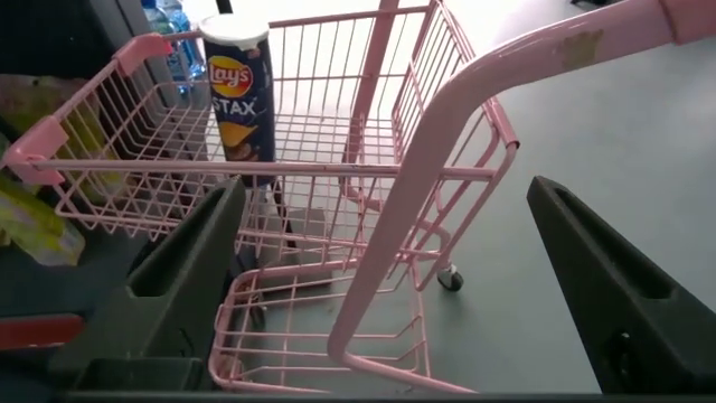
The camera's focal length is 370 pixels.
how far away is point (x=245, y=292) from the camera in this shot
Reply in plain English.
Depth: 92.7 cm.
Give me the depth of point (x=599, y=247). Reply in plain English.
About 9.0 cm from the camera.
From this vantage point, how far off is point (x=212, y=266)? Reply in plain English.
9.8 cm, roughly.
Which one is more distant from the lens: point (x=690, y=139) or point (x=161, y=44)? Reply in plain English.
That would be point (x=690, y=139).
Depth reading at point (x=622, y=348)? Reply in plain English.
About 7.7 cm.
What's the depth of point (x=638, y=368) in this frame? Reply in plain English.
7.3 cm from the camera.
